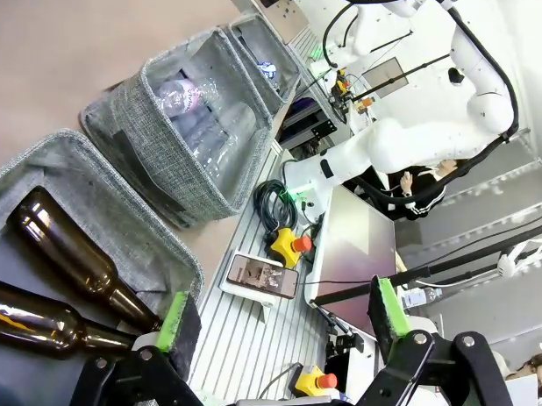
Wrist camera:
Operator: please estimate depth for pixel (259, 230)
A rough figure will do.
Robot: Pixel (259, 230) sits about 32 in away.
Operator: How far does pixel (259, 230) sit from pixel (129, 99)? A rough figure will do.
Robot: Just about 22 in.
Operator: Depth of pixel (395, 259) from the viewer? A rough figure will do.
Robot: Around 46 in.
Operator: how far pixel (395, 259) from pixel (238, 37)
A rough figure will do.
Robot: Roughly 38 in in a straight line.
Operator: What's the distance from my viewpoint to pixel (372, 349)? A rough figure will do.
Robot: About 34 in from the camera.
